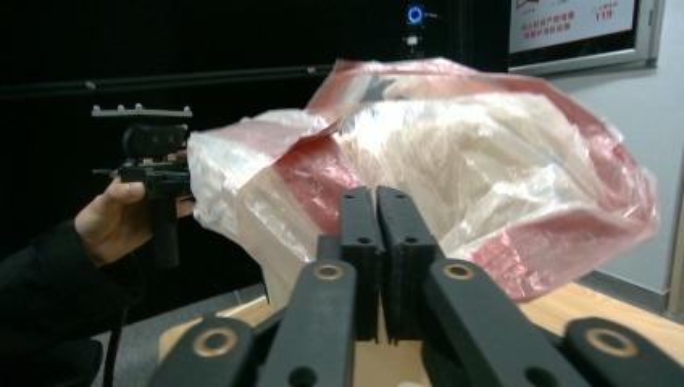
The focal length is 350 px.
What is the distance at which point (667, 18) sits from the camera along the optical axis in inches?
44.50

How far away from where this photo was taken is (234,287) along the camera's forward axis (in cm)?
153.3

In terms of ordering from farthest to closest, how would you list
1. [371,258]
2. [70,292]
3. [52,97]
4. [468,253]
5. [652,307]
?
[652,307]
[52,97]
[70,292]
[468,253]
[371,258]

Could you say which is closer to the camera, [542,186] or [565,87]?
[542,186]

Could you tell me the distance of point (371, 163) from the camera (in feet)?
0.538

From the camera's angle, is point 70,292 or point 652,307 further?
point 652,307

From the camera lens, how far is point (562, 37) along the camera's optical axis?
4.558 feet

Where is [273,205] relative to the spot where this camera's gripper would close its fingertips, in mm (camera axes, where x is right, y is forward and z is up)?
(-37, 36, 1)

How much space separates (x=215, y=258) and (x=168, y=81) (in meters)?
0.719

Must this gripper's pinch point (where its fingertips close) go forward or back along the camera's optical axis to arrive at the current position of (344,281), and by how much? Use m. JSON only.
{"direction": "back", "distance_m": 0.045}

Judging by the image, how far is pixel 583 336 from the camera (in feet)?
0.176

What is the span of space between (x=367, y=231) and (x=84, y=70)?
131.8cm

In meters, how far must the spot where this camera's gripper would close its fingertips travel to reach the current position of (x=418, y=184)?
0.057

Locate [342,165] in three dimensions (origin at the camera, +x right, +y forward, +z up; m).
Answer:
(0.001, 0.161, 0.013)

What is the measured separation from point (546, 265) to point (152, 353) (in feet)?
5.567

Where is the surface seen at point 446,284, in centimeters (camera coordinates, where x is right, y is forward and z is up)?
(2.0, 6.6, -1.7)

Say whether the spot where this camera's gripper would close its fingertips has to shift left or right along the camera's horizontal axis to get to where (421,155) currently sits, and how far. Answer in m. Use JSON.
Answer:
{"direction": "right", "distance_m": 0.029}

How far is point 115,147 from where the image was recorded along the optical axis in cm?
114.7

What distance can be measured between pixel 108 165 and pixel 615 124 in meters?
1.823

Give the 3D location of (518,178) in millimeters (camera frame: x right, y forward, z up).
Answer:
(81, 158, 7)

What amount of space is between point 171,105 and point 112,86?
0.578 ft

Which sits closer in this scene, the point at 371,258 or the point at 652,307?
the point at 371,258

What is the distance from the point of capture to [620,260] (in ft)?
4.606

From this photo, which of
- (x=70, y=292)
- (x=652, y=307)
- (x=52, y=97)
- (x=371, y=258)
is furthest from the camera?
(x=652, y=307)

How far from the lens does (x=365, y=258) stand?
0.262 feet

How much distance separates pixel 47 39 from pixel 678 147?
2.020m

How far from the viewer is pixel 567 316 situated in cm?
47.1
